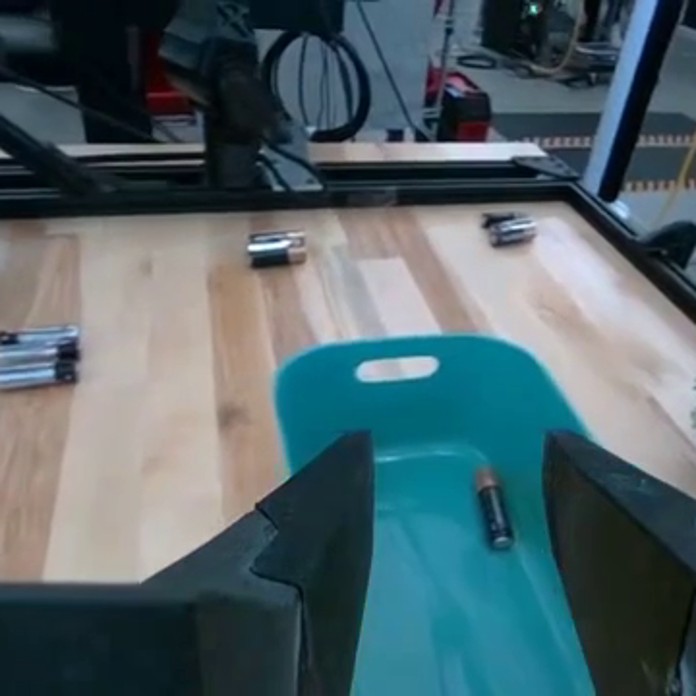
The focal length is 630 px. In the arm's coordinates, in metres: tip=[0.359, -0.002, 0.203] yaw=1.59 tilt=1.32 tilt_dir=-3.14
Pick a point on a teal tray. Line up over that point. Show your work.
Teal tray: pixel (466, 629)
Going straight down, the gripper lands: below the image
Error right in the image ≈ 0.040 m
Error up in the image ≈ 0.092 m
Image right, in the arm's axes = (cos(yaw), sin(yaw)) = (cos(1.59), sin(1.59)) = (-0.019, 1.000)
Image up, in the arm's axes = (-sin(yaw), cos(yaw)) = (-1.000, -0.019)
Move = error right × image right + error up × image up = 0.040 × (-0.019, 1.000) + 0.092 × (-1.000, -0.019) = (-0.093, 0.038) m
Goal = tip + move = (0.359, -0.002) + (-0.093, 0.038) = (0.266, 0.036) m
Distance to move = √((-0.093)² + 0.038²) = 0.100 m
Lined up before the move (within 0.02 m)? 0.100 ≥ 0.02, so no
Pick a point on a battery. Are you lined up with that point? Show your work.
Battery: pixel (58, 374)
Going straight down, the gripper lands: below the image
Error right in the image ≈ -0.214 m
Error up in the image ≈ 0.242 m
Image right, in the arm's axes = (cos(yaw), sin(yaw)) = (cos(1.59), sin(1.59)) = (-0.019, 1.000)
Image up, in the arm's axes = (-sin(yaw), cos(yaw)) = (-1.000, -0.019)
Move = error right × image right + error up × image up = -0.214 × (-0.019, 1.000) + 0.242 × (-1.000, -0.019) = (-0.238, -0.219) m
Goal = tip + move = (0.359, -0.002) + (-0.238, -0.219) = (0.121, -0.221) m
Distance to move = √((-0.238)² + (-0.219)²) = 0.323 m
Lined up (within 0.02 m)? 0.323 ≥ 0.02, so no
